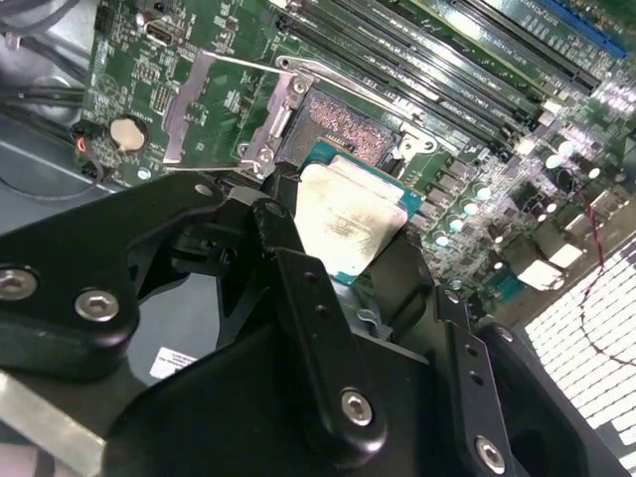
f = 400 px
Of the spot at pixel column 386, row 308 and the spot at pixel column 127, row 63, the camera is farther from the spot at pixel column 127, row 63.
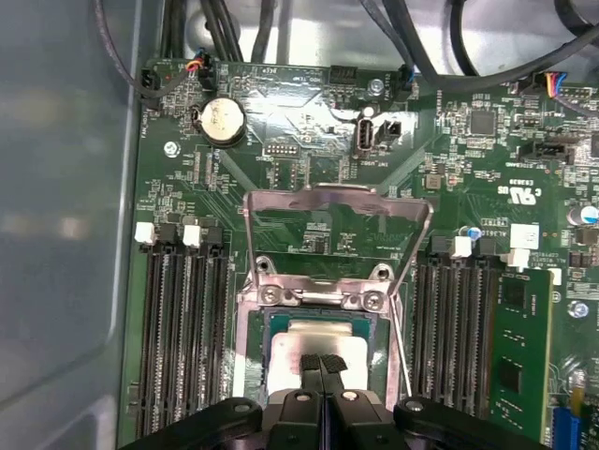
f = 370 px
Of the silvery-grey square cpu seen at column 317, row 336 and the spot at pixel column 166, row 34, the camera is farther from the spot at pixel column 166, row 34.
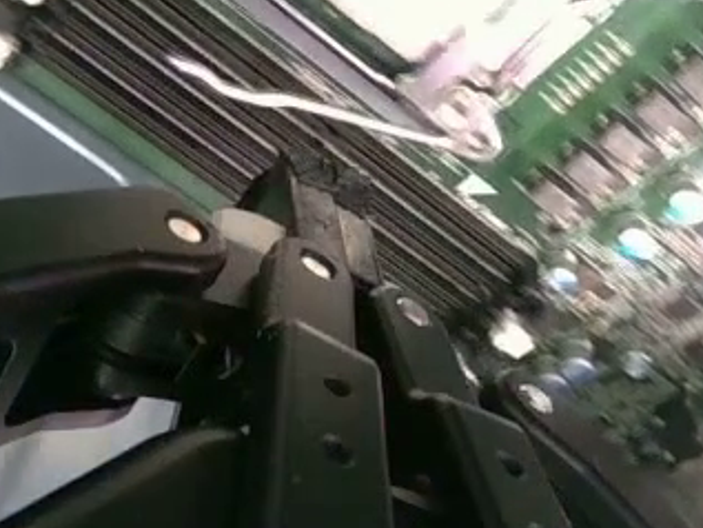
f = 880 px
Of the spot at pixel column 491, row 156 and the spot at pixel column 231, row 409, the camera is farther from the spot at pixel column 491, row 156.
